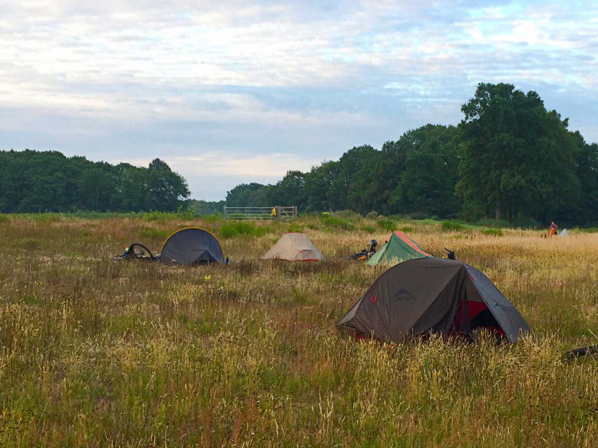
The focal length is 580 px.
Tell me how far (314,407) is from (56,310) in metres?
5.93

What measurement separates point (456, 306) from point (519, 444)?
3.72 metres

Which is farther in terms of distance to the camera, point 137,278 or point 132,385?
point 137,278

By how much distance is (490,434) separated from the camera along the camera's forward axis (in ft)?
16.5

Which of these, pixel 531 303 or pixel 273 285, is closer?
pixel 531 303

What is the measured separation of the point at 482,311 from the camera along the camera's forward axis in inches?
354

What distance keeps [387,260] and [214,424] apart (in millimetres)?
14616

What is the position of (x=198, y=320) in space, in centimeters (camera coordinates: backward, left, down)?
(-1049, 177, 172)

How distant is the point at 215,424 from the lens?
17.9ft

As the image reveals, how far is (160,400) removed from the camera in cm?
615

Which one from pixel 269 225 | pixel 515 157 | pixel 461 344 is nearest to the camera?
pixel 461 344

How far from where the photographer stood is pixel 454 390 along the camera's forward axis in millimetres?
6457

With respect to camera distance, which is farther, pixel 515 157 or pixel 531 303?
pixel 515 157

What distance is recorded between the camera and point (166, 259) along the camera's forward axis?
19992 mm

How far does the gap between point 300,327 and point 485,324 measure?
303cm

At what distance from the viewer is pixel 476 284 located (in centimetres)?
866

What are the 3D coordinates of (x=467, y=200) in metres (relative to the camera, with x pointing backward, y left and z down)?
(-74.57, -21.92, -3.05)

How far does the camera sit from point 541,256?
22898 millimetres

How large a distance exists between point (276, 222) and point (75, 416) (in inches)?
1488

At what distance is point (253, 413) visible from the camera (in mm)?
5421

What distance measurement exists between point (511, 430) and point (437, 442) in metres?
0.69

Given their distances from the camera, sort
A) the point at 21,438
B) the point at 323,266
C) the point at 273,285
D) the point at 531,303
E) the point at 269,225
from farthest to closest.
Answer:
the point at 269,225 → the point at 323,266 → the point at 273,285 → the point at 531,303 → the point at 21,438

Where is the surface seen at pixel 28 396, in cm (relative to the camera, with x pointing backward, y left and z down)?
(-612, 275, 177)
